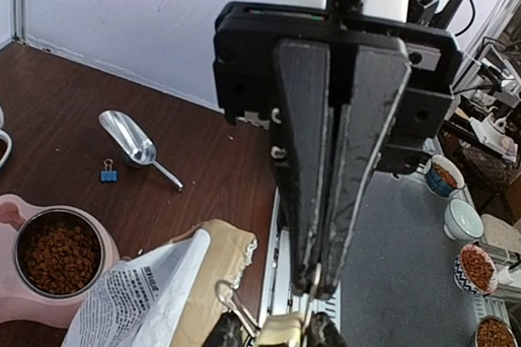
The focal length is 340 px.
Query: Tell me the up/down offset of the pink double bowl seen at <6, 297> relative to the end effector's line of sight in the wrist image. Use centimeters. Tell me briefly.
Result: Move 17.9 centimetres down.
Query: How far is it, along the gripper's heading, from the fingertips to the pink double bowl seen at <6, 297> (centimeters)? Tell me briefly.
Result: Close to 12.0 centimetres.
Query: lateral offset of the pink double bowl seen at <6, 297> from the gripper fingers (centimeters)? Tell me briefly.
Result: Probably 30.0 centimetres left.
